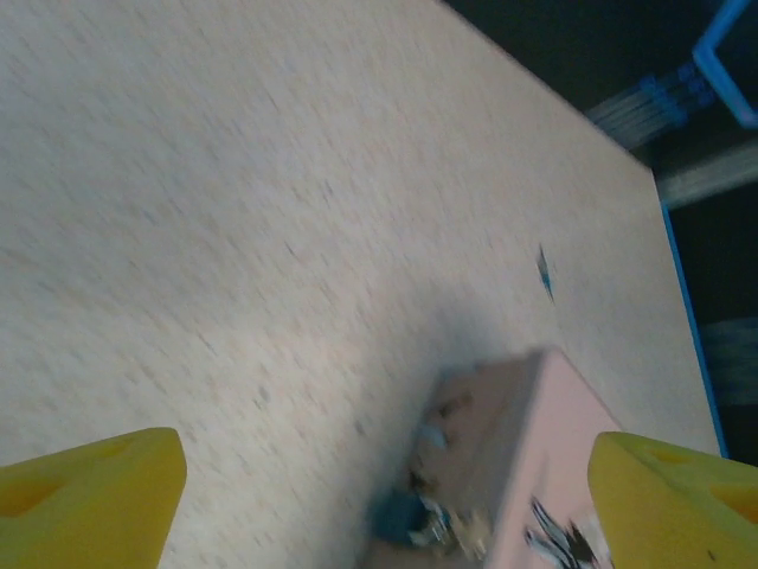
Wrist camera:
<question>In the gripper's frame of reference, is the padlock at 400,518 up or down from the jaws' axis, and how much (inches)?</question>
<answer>down by 6.0 in</answer>
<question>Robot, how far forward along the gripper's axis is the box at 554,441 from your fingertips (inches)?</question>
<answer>approximately 4.7 in</answer>
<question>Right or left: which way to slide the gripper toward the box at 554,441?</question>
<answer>right</answer>
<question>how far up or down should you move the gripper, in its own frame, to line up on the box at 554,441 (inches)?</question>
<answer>down by 4.7 in</answer>
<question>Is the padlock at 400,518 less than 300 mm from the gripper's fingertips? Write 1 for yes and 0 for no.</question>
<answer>1</answer>
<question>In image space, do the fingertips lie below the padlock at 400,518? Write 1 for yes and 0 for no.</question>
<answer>0</answer>
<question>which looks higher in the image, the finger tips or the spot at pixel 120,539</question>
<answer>the finger tips</answer>
